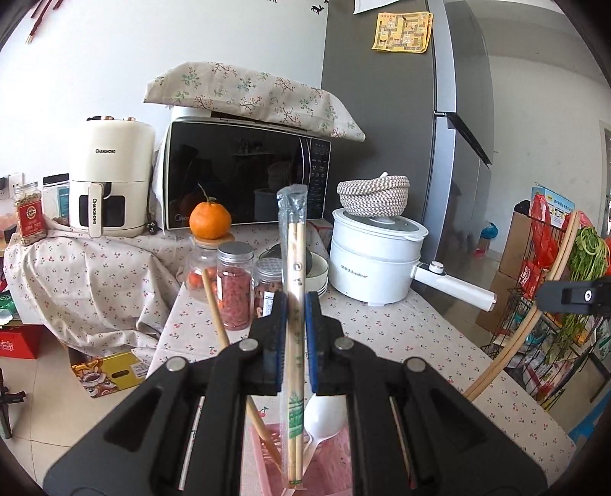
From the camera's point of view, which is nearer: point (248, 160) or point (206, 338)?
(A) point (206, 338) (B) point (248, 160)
A
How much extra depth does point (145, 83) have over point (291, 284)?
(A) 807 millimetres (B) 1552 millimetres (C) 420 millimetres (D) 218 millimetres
C
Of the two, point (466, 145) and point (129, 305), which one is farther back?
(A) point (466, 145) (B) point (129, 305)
A
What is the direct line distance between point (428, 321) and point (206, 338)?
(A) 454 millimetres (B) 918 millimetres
A
